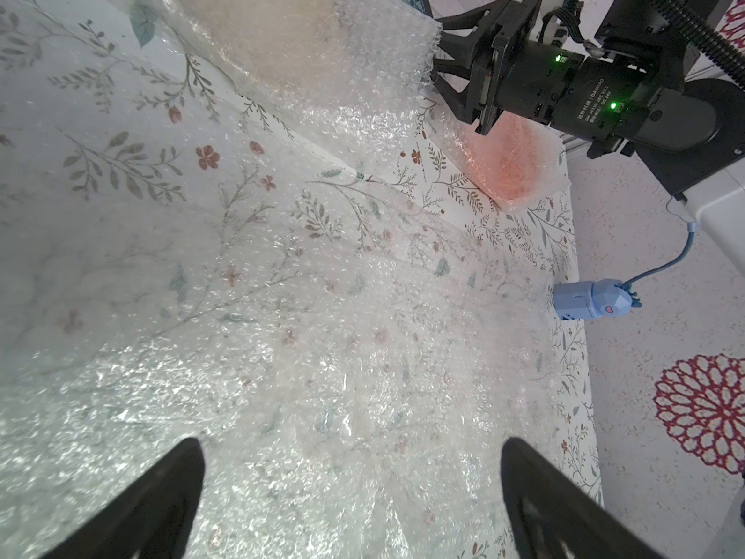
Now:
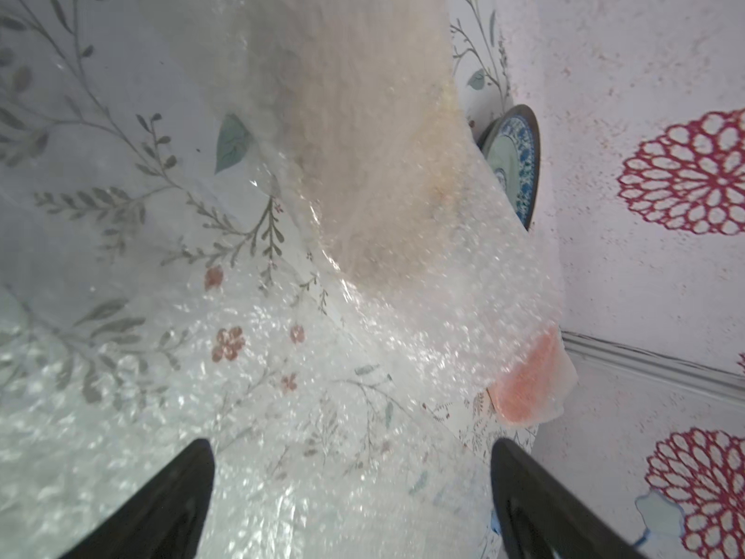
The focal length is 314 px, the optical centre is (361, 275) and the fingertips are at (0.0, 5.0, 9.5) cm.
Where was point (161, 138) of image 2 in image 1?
[98, 34]
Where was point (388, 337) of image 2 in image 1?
[322, 120]
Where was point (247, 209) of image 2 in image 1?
[174, 66]
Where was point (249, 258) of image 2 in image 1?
[192, 99]
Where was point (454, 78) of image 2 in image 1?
out of view
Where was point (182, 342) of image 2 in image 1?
[175, 157]
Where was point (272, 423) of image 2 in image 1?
[270, 212]
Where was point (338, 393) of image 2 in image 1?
[316, 191]
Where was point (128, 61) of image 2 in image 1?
out of view
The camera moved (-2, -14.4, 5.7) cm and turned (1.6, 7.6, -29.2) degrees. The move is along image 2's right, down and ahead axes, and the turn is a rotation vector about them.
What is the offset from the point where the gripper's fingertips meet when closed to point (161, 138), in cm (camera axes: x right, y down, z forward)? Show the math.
Match in image 1: (98, 34)
Lens distortion: small
Without the rotation = (98, 34) rotated by (-1.6, -7.6, 29.2) degrees = (198, -89)
Shift in y = -89 - 138 = -227 px
Pixels from centre = -89 - 275 = -364 px
Depth = (focal length × move down - pixels from centre × move ahead) / shift = (314 × (-14.4) - (-364) × 5.7) / (-227) = (-4521.6 - (-2074.8)) / (-227) = -2446.8 / (-227) = 10.8 cm
Right of the camera ≈ -6.9 cm
Down from the camera ≈ -4.4 cm
From the fingertips = (right, down, depth) - fingertips = (-6.9, -4.4, 10.8) - (0.0, 5.0, 9.5) = (-6.9, -9.4, 1.3) cm
Between the fingers? no
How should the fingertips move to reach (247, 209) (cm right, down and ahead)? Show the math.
Match in image 1: (174, 66)
Lens distortion: small
Without the rotation = (174, 66) rotated by (-1.6, -7.6, 29.2) degrees = (254, -12)
Shift in y = -12 - 209 = -221 px
Pixels from centre = -12 - 275 = -287 px
Depth = (focal length × move down - pixels from centre × move ahead) / shift = (314 × (-14.4) - (-287) × 5.7) / (-221) = (-4521.6 - (-1635.9)) / (-221) = -2885.7 / (-221) = 13.1 cm
Right of the camera = (x - centre x) × depth / focal length = (247 - 361) × 13.1 / 314 = -4.8 cm
Down from the camera = (y - centre y) × depth / focal length = (209 - 275) × 13.1 / 314 = -2.8 cm
From the fingertips = (right, down, depth) - fingertips = (-4.8, -2.8, 13.1) - (0.0, 5.0, 9.5) = (-4.8, -7.8, 3.6) cm
Between the fingers? no
